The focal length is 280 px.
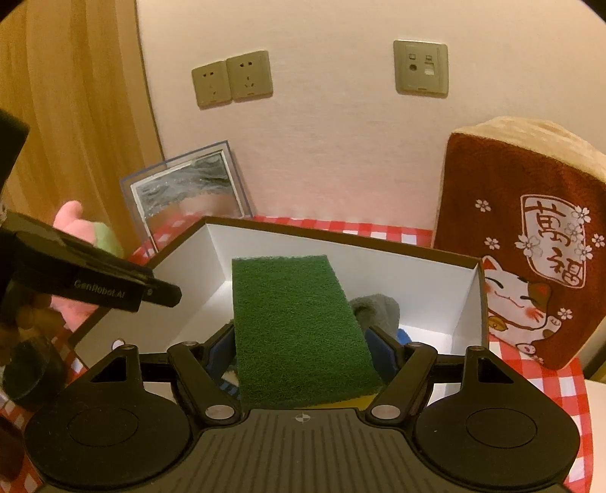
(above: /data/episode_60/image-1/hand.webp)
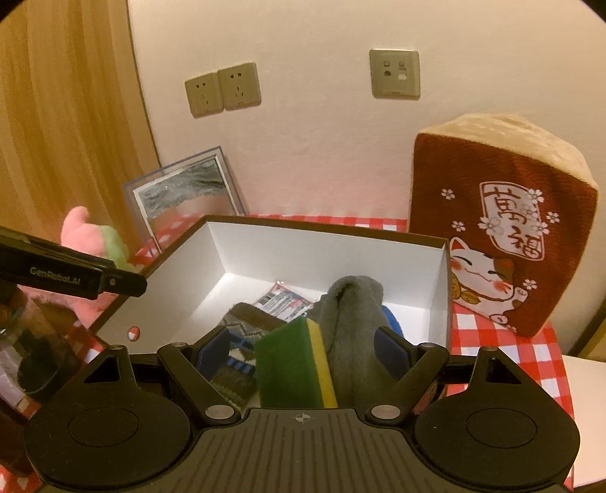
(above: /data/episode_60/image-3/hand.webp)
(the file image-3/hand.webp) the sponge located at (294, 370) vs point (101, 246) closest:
sponge located at (294, 370)
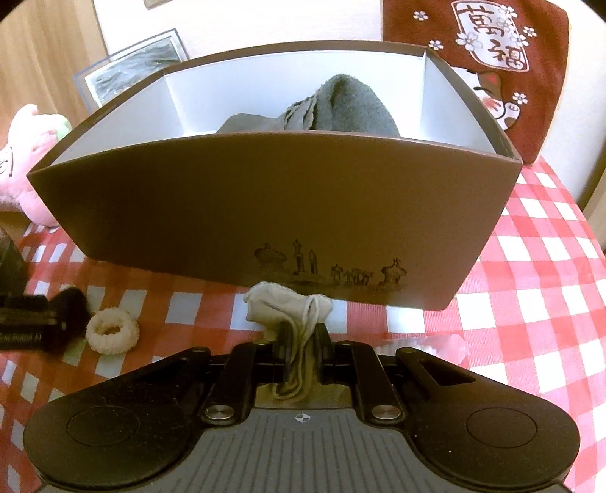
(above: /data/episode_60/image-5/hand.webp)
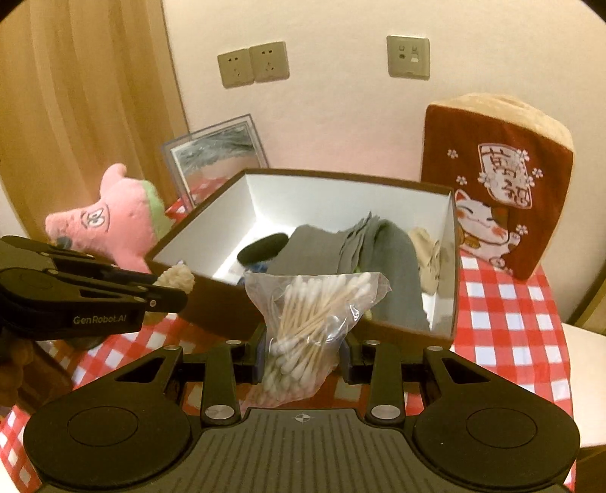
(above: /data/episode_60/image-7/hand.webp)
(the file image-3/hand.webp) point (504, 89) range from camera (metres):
0.326
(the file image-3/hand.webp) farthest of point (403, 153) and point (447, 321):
point (403, 153)
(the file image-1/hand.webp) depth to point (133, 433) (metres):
0.044
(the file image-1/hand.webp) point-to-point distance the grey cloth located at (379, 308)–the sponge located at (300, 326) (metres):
0.114
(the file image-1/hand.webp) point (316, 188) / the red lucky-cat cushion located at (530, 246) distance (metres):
0.386
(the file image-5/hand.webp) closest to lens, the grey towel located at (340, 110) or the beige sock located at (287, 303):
beige sock
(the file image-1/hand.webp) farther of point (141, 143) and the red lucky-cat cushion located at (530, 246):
point (141, 143)
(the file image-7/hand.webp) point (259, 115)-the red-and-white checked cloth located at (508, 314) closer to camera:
red-and-white checked cloth located at (508, 314)
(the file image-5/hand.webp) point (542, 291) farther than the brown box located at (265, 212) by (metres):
0.033
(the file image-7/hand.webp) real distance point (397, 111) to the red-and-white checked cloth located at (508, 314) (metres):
0.438
